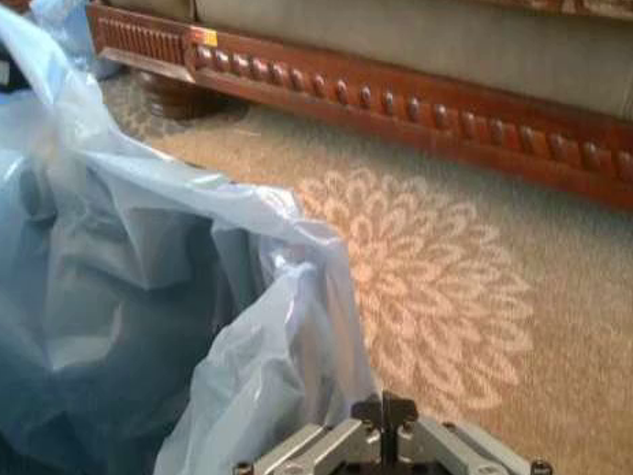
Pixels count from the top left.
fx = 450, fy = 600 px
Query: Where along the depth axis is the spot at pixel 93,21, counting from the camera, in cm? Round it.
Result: 92cm
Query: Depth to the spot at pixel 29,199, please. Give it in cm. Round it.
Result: 24cm
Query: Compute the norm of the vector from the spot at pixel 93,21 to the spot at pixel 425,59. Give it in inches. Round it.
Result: 26in
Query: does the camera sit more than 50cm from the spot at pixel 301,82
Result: yes
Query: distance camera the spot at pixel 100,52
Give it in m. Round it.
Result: 0.94m
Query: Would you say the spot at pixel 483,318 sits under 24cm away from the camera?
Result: no
